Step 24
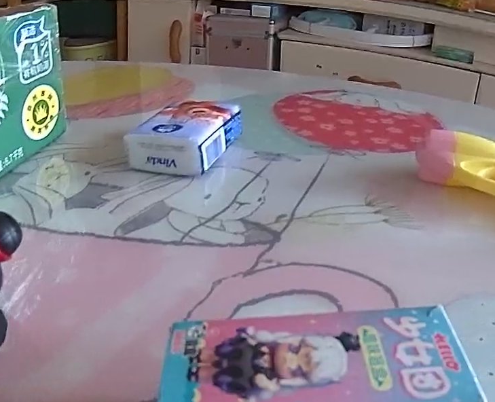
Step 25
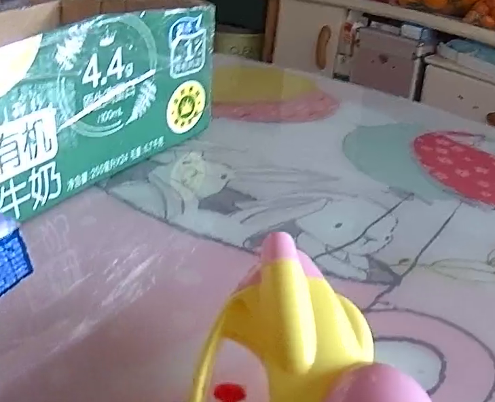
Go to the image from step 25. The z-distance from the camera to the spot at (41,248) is 250 mm.
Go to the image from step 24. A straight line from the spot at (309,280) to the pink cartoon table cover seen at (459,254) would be 75 mm long.
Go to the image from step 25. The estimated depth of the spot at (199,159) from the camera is 342 mm.
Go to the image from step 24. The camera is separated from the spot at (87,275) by 210 mm.
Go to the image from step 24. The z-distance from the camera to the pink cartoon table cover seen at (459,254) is 220 mm.
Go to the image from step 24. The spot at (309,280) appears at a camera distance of 204 mm.
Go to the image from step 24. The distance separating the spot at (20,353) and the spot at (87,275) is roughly 50 mm.
